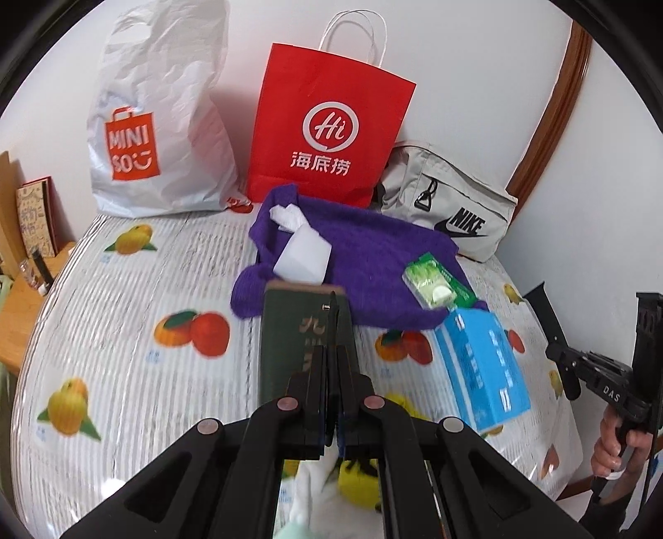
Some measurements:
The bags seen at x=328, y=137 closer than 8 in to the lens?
No
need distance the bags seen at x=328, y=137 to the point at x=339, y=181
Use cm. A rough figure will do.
~8 cm
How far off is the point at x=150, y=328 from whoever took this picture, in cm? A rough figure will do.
~22 cm
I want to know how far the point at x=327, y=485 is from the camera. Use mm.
~163 mm
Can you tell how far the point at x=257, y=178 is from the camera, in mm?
~386 mm
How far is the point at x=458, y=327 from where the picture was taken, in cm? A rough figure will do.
~28 cm
